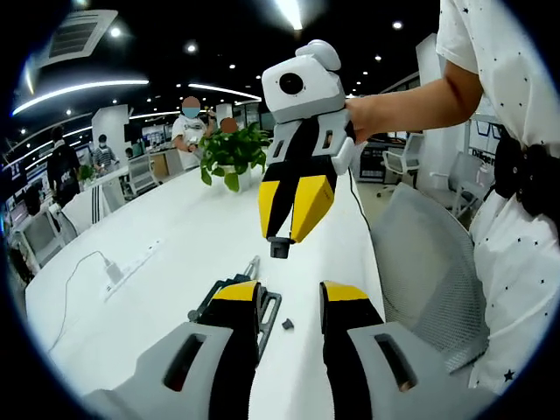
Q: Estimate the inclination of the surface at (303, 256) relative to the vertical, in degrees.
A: 90°
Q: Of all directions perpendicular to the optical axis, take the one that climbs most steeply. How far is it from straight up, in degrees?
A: 27°
